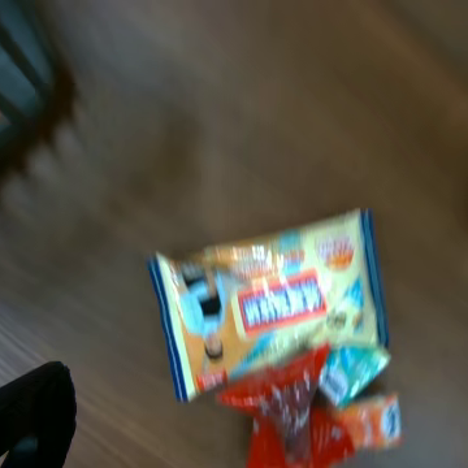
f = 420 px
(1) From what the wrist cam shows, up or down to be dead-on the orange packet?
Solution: Down
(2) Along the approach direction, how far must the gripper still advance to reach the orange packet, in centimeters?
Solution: Around 23.7 cm
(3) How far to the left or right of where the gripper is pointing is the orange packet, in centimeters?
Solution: Right: 8.7 cm
